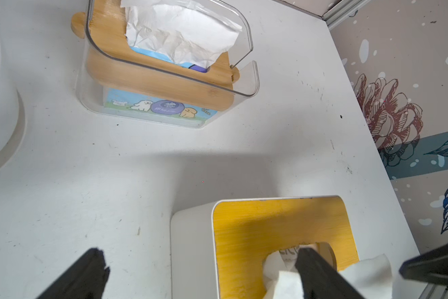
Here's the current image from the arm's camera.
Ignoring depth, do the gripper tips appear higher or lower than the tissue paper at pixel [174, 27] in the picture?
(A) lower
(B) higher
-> A
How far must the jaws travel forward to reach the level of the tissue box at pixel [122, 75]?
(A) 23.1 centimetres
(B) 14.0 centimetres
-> B
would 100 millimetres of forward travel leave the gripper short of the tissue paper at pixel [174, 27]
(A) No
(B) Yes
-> B
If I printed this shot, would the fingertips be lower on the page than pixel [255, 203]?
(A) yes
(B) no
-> A
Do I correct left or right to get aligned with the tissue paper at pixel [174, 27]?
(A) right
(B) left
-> B
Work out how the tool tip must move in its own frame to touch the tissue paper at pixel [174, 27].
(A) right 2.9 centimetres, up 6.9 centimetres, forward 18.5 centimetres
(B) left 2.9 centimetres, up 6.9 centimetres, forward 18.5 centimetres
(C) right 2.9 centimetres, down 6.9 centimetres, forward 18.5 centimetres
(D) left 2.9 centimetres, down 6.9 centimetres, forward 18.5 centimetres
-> B
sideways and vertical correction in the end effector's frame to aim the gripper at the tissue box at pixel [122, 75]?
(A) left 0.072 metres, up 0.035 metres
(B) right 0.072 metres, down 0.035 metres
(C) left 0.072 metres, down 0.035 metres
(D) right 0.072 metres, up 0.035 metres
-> A
